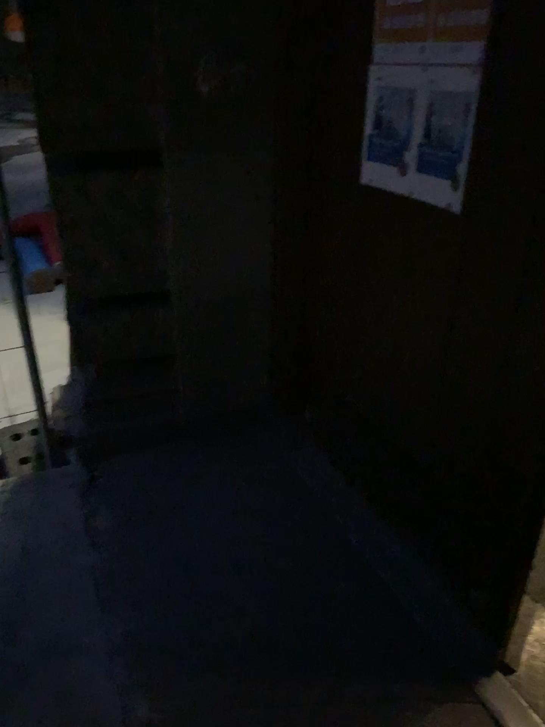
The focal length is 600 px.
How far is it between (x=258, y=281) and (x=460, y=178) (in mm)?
1065

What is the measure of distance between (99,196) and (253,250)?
1.87 ft

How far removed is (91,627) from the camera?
170 centimetres

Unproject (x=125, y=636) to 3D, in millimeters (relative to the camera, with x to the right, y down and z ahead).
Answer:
(-406, 777, 1671)

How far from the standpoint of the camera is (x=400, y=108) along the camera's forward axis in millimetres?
1557

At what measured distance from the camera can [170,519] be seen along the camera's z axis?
2.09 metres

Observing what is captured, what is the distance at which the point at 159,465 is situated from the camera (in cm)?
237

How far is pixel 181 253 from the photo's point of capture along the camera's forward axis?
219 centimetres

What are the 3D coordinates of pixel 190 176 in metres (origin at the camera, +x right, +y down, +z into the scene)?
(-0.28, -0.61, 2.06)

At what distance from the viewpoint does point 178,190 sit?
6.81 feet

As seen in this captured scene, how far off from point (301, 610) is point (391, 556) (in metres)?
0.36

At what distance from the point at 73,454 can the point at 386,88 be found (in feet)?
5.79

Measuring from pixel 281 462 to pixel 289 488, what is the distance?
0.16m

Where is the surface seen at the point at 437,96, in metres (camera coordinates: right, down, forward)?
(0.39, -0.61, 1.41)

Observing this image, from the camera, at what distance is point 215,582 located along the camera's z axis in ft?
6.03

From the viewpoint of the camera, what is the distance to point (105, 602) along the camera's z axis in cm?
178

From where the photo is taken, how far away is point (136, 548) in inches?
77.6

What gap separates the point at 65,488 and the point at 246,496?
0.68 meters
